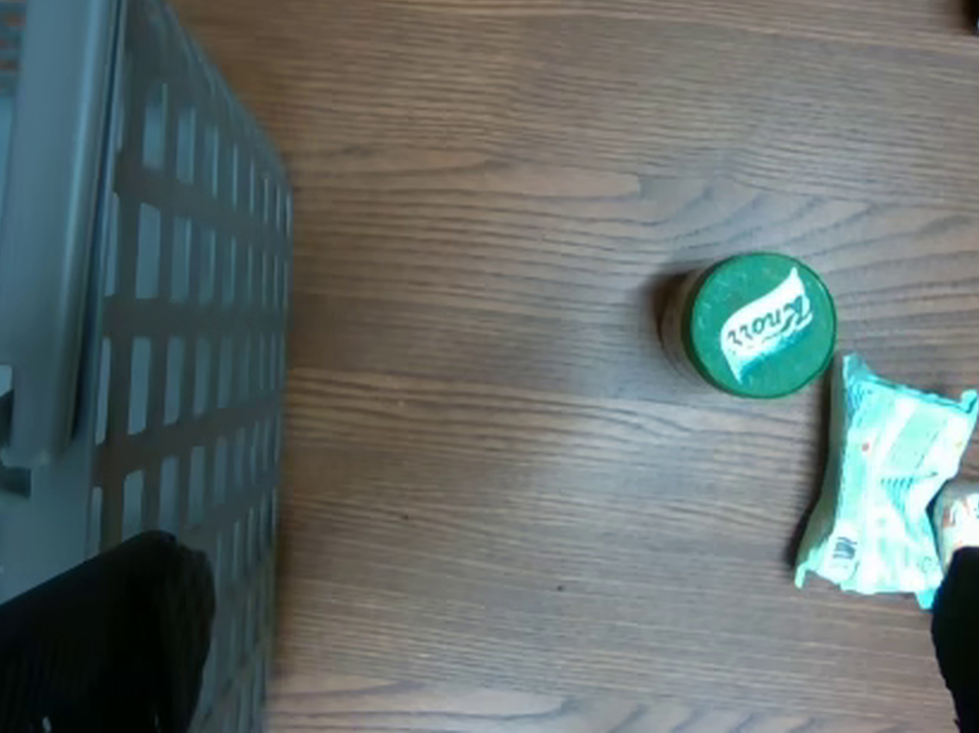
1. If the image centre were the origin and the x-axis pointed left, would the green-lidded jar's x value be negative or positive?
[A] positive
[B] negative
[B] negative
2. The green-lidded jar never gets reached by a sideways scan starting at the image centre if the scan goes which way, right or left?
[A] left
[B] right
[A] left
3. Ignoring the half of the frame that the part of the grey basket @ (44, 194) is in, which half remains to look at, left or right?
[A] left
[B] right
[B] right
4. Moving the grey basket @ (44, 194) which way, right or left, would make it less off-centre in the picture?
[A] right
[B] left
[A] right
